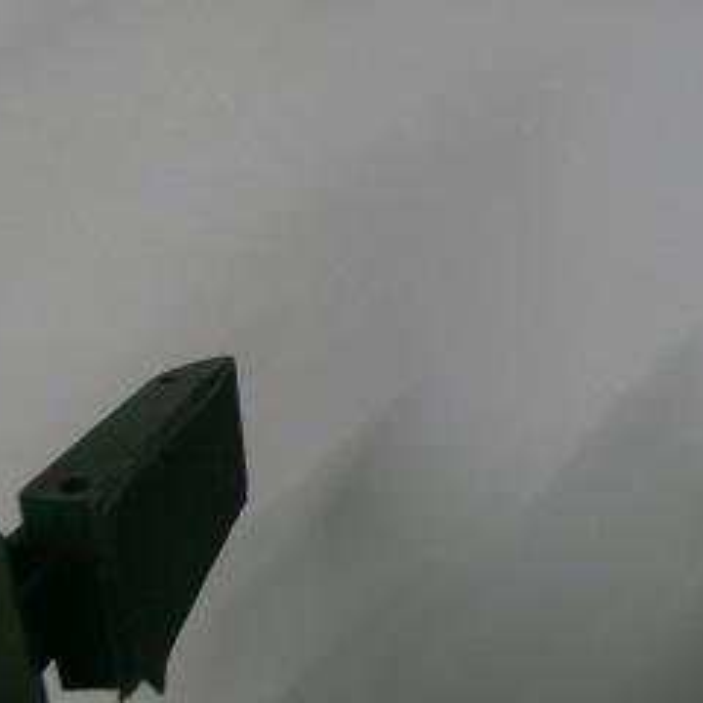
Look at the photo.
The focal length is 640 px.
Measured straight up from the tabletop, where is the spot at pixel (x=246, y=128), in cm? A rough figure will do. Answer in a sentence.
Its height is 0cm.

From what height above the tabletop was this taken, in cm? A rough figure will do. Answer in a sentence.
The camera is at 12cm.

